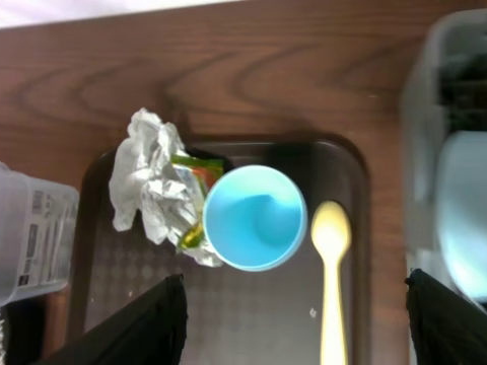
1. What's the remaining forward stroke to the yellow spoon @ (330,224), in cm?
19.0
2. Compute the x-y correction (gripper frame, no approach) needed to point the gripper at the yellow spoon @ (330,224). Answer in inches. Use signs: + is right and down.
(+1.4, +3.6)
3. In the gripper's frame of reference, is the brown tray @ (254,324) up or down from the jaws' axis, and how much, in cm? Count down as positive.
+18.2
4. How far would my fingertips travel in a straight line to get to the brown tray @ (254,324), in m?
0.240
